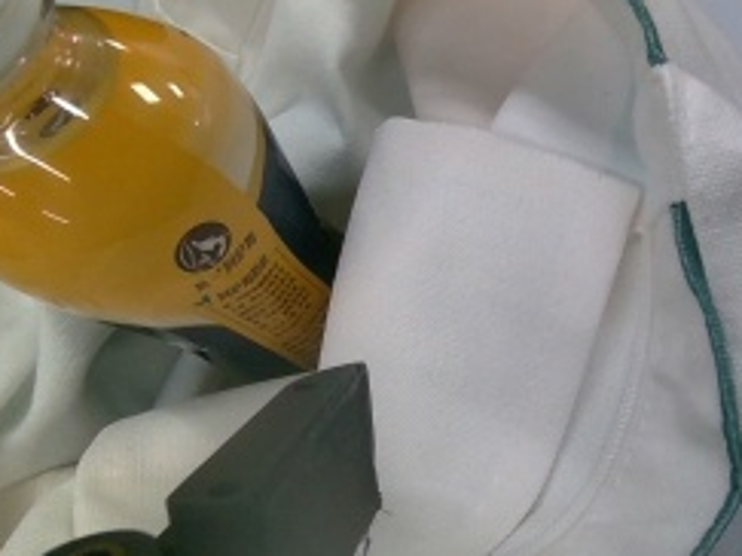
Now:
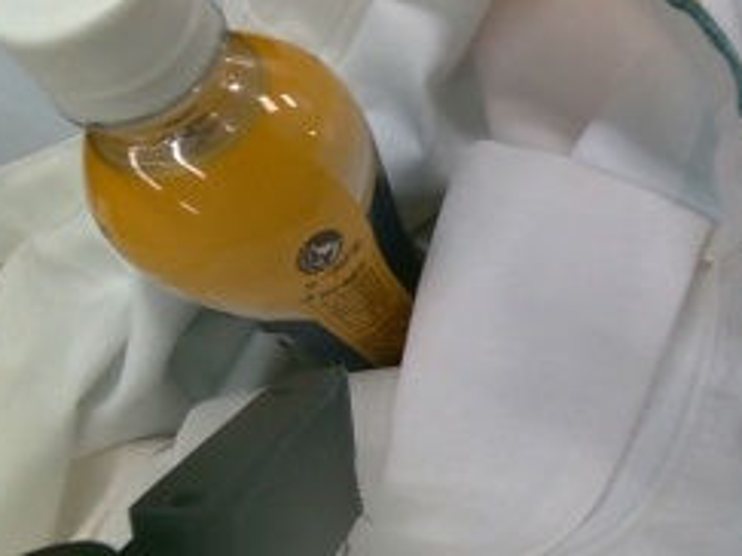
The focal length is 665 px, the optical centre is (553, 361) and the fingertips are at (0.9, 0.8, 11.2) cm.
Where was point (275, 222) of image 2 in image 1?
[145, 217]
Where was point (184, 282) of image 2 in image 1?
[56, 292]
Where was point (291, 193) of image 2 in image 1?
[158, 183]
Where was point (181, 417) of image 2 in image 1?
[90, 441]
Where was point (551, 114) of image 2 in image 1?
[471, 89]
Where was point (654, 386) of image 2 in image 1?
[590, 372]
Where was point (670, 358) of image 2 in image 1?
[605, 341]
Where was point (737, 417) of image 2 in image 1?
[674, 401]
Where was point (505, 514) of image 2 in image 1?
[438, 520]
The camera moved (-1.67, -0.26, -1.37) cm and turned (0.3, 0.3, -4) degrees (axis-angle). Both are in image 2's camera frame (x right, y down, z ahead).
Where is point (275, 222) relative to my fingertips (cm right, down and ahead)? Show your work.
In image 1: (145, 217)
Lens distortion: small
With the camera's turn undone = (145, 217) rotated by (-0.3, -0.3, 4) degrees = (152, 192)
Parallax in x = 152 - 275 = -123 px
Pixels from centre = 152 - 553 = -401 px
Depth = (focal length * move right - pixels from centre * move ahead) / parallax = (665 * (-1.67) - (-401) * (-1.37)) / (-123) = (-1110.55 - 549.37) / (-123) = -1659.92 / (-123) = 13.5 cm
Right of the camera = (x - centre x) * depth / focal length = (275 - 553) * 13.5 / 665 = -5.6 cm
Down from the camera = (y - centre y) * depth / focal length = (222 - 361) * 13.5 / 665 = -2.8 cm
From the fingertips = (right, down, depth) - fingertips = (-5.6, -2.8, 13.5) - (0.9, 0.8, 11.2) = (-6.5, -3.6, 2.3) cm
Between the fingers? no
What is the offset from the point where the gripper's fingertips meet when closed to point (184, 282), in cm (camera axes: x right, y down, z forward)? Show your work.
In image 1: (56, 292)
Lens distortion: small
With the camera's turn undone = (56, 292) rotated by (-0.3, -0.3, 4) degrees = (57, 261)
Parallax in x = 57 - 184 = -127 px
Pixels from centre = 57 - 553 = -496 px
Depth = (focal length * move right - pixels from centre * move ahead) / parallax = (665 * (-1.67) - (-496) * (-1.37)) / (-127) = (-1110.55 - 679.52) / (-127) = -1790.07 / (-127) = 14.1 cm
Right of the camera = (x - centre x) * depth / focal length = (184 - 553) * 14.1 / 665 = -7.8 cm
Down from the camera = (y - centre y) * depth / focal length = (282 - 361) * 14.1 / 665 = -1.7 cm
From the fingertips = (right, down, depth) - fingertips = (-7.8, -1.7, 14.1) - (0.9, 0.8, 11.2) = (-8.7, -2.5, 2.9) cm
Between the fingers? no
